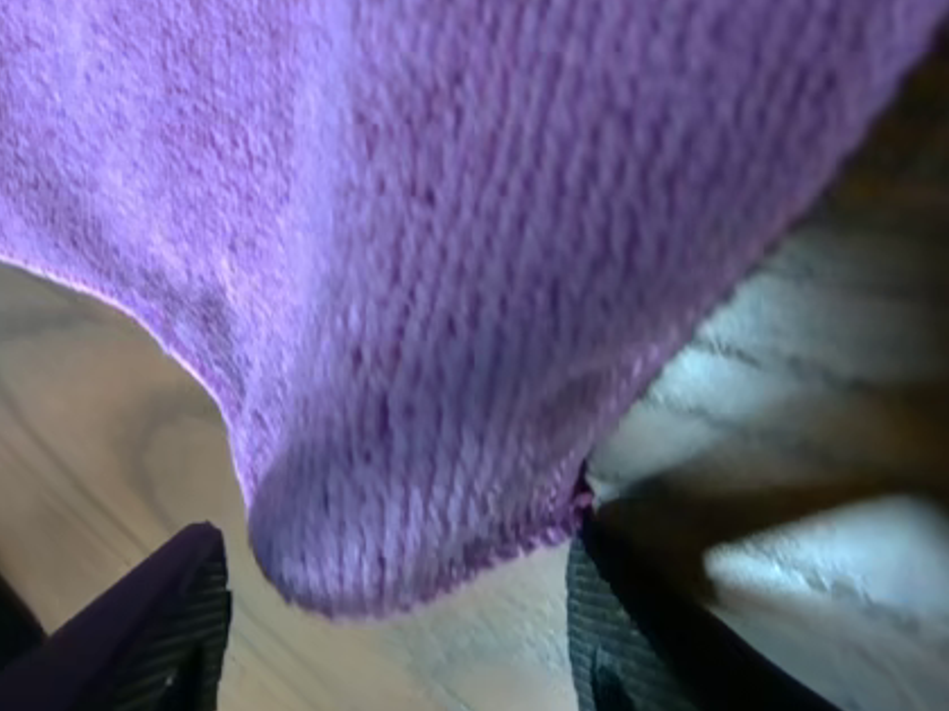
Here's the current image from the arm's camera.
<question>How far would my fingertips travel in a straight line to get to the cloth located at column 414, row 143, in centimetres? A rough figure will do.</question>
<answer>around 6 cm</answer>
